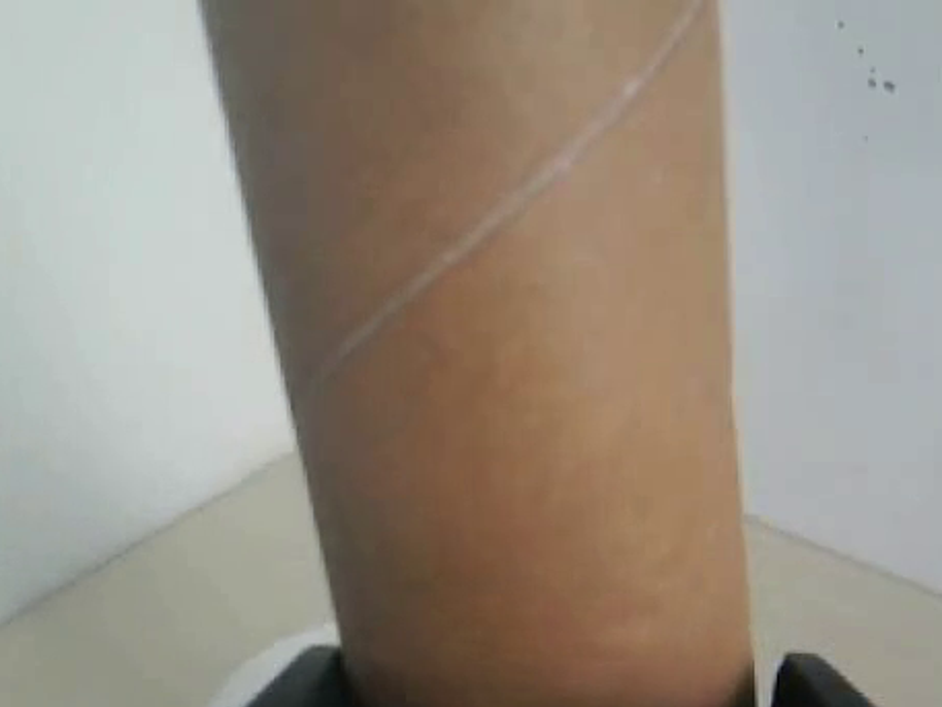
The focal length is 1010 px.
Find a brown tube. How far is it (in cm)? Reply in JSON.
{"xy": [481, 180], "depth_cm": 7.7}
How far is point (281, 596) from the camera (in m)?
0.779
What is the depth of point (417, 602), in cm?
9.3
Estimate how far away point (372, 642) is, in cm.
10.0
